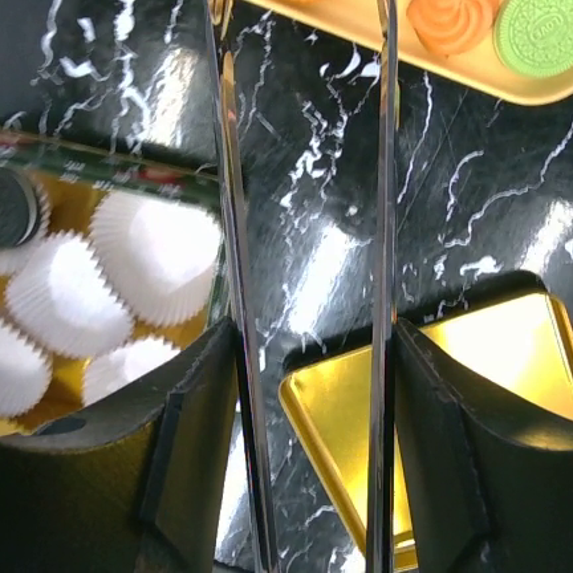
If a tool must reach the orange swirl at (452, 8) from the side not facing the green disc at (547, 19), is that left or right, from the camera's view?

left

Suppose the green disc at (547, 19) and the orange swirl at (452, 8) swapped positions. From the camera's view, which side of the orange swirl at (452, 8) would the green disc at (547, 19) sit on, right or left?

left

